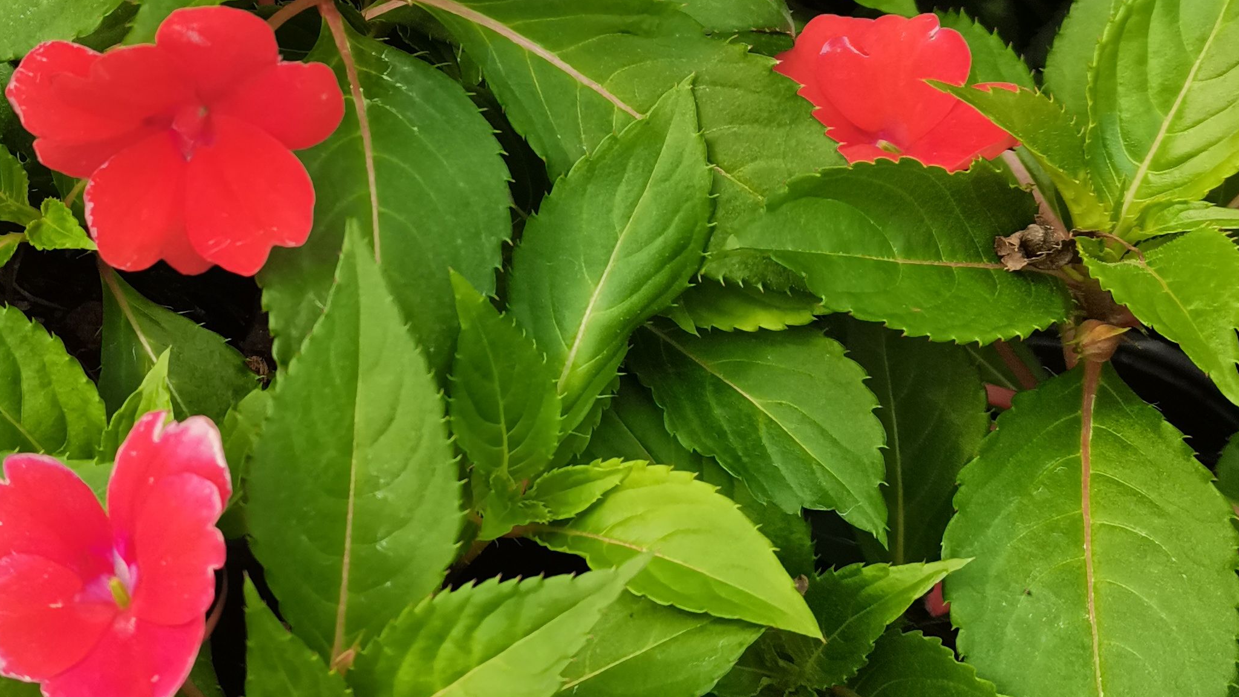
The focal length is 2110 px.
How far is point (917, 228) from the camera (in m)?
0.377
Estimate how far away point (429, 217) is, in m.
0.390
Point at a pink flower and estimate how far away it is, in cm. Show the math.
Pixel: (182, 137)
Edge pixels: (6, 95), (308, 170)
Span in pixels = sqrt((308 - 6)^2 + (170 - 95)^2) = 311 px
Real span: about 5.3 cm
Depth = focal length * real span / span in pixels = 2110 * 5.3 / 311 = 36.0 cm
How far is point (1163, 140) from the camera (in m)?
0.386
